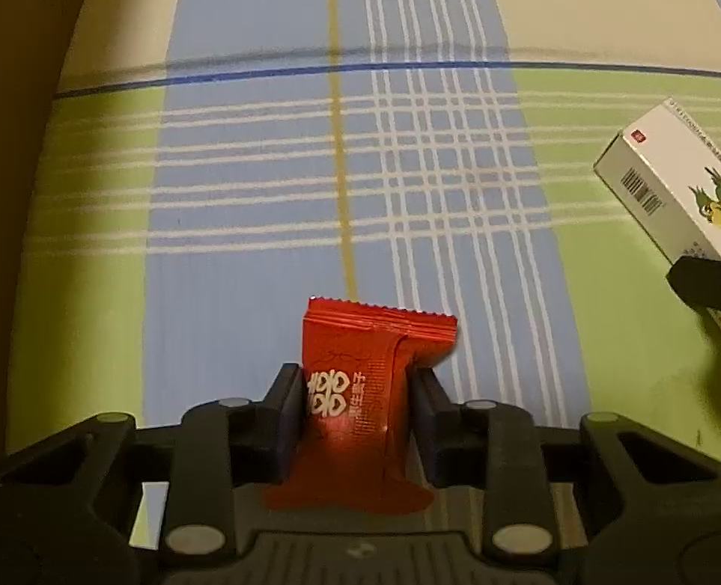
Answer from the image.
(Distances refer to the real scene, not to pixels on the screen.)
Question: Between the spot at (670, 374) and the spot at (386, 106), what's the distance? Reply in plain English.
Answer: Close to 14.7 cm.

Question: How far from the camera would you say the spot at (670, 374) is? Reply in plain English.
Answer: Depth: 17.8 cm.

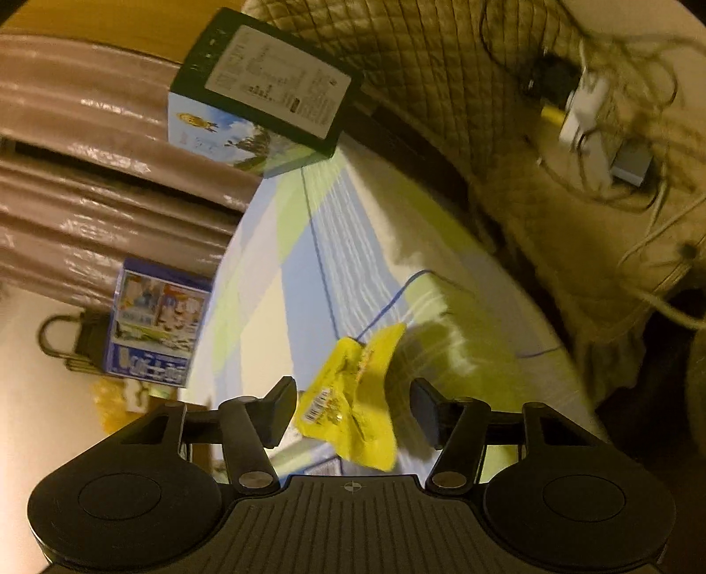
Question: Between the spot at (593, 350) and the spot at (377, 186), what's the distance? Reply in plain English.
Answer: Close to 37.0 cm.

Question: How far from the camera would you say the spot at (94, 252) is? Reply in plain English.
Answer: Depth: 143.2 cm.

